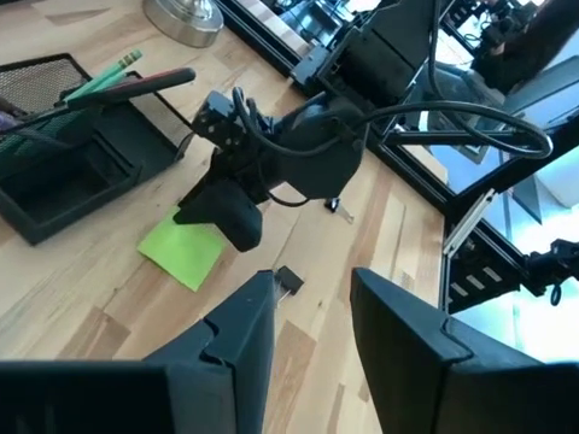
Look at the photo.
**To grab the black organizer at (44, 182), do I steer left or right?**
left

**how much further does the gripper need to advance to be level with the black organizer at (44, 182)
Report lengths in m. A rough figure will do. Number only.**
0.26

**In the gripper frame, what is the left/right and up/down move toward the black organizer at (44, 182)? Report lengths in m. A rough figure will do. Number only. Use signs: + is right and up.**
[-0.24, -0.04]

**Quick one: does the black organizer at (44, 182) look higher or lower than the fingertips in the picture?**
higher

